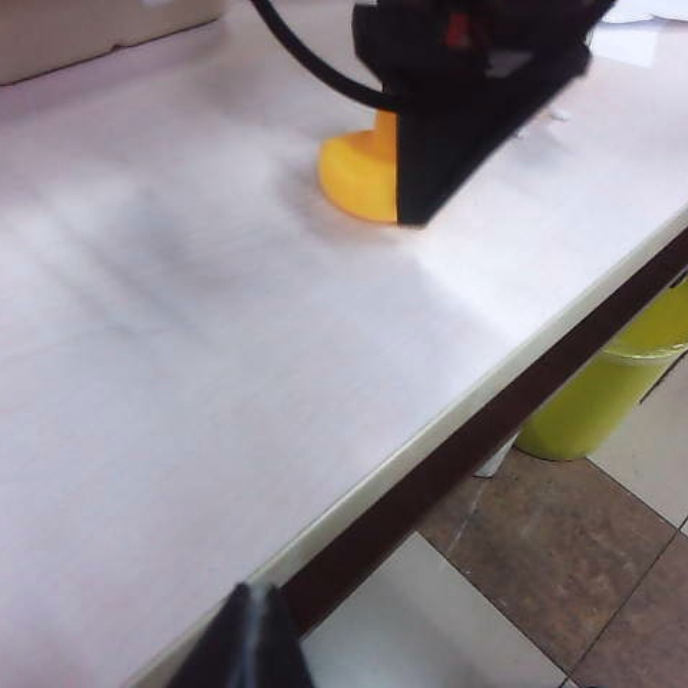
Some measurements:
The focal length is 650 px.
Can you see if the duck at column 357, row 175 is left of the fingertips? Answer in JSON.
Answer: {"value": false}
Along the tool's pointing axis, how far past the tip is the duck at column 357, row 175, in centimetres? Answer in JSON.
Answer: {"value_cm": 17.9}
